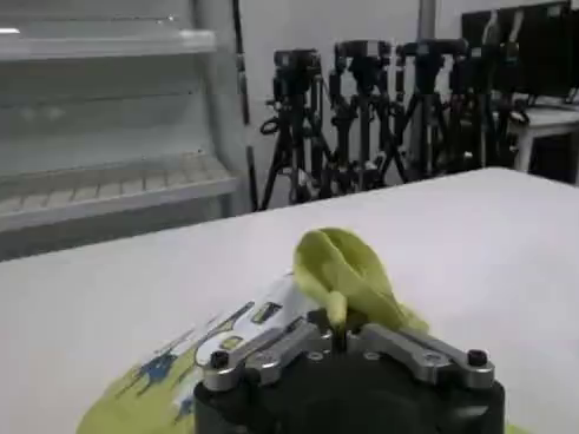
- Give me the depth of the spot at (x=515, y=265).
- 45.2 cm
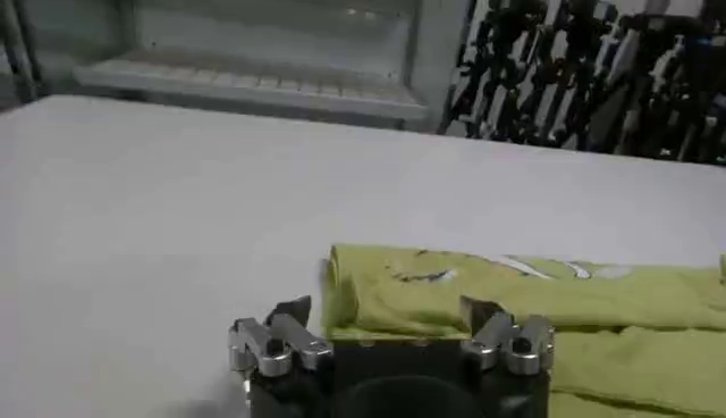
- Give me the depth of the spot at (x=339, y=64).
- 132.2 cm
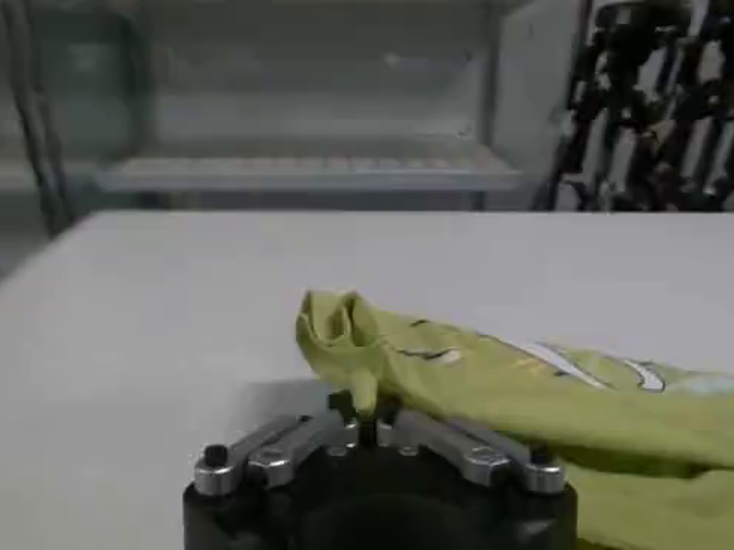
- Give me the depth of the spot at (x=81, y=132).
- 97.6 cm
